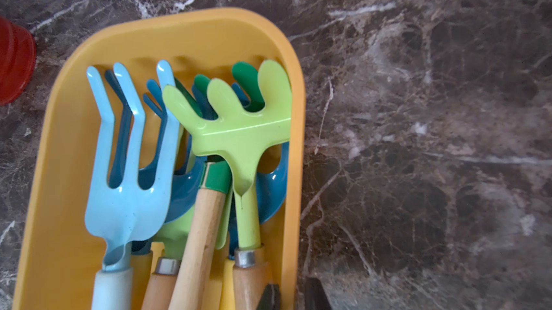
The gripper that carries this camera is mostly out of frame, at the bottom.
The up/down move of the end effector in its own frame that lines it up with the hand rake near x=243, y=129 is 5.0 centimeters up.
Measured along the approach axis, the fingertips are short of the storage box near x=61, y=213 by 5.3 centimeters.
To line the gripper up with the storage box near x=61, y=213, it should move 14.8 centimeters left and 0.2 centimeters up.
